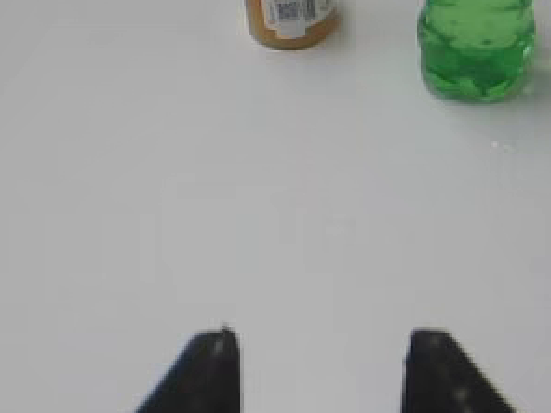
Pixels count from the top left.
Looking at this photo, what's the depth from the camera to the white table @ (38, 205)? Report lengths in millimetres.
451 millimetres.
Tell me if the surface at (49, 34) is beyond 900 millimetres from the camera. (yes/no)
No.
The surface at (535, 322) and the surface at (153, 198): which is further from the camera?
The surface at (153, 198).
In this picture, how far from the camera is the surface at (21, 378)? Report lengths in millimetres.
391 millimetres.
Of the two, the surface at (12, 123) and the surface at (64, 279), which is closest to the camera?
The surface at (64, 279).
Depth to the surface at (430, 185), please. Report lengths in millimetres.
438 millimetres.
